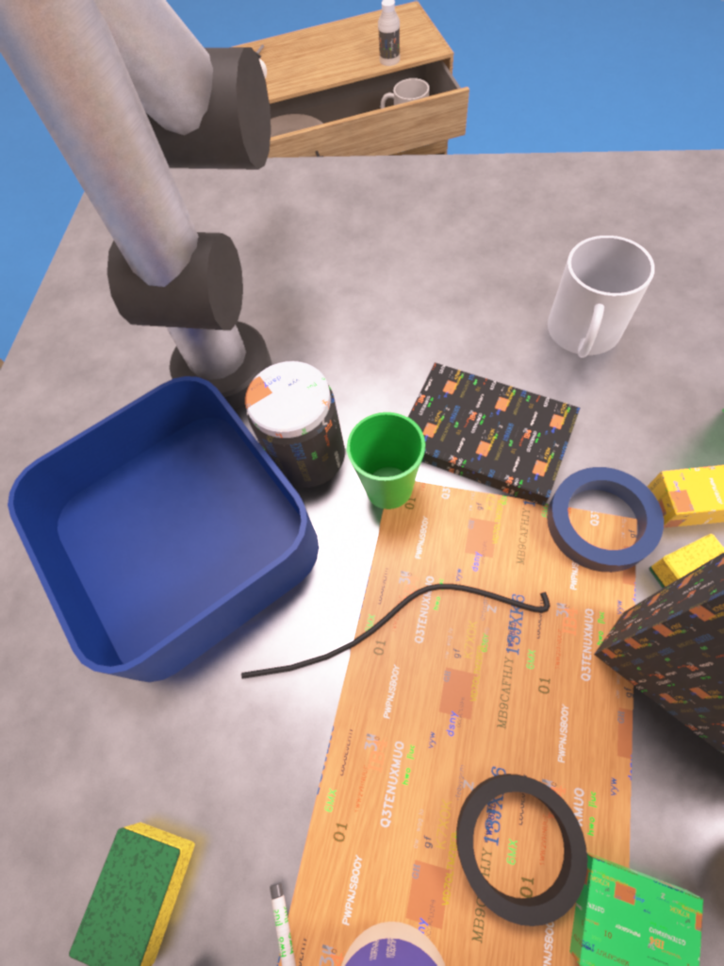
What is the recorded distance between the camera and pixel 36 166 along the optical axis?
2.315 metres

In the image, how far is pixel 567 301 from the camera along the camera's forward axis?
0.609m

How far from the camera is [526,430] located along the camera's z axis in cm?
58.7

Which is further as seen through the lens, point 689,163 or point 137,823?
point 689,163

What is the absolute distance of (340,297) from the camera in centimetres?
72.6

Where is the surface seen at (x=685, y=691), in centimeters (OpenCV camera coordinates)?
(25.5, 16.5, 42.1)

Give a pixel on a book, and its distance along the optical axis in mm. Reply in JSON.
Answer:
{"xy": [493, 432], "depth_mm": 589}

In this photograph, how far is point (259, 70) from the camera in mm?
493

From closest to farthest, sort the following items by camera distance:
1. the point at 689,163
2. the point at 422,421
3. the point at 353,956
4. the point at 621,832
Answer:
the point at 353,956 → the point at 621,832 → the point at 422,421 → the point at 689,163

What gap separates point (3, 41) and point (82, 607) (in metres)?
0.449

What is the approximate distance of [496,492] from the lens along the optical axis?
0.584 m

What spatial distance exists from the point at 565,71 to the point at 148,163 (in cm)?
265.0

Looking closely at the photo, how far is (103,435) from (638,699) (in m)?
0.596

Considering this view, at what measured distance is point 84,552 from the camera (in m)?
0.589

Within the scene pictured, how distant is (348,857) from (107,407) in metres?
0.563

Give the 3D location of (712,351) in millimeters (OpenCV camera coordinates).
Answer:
(420, -158, 641)

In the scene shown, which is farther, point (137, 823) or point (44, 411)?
point (44, 411)

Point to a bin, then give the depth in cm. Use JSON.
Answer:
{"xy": [160, 531], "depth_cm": 59.2}

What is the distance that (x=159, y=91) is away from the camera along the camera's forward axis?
418mm
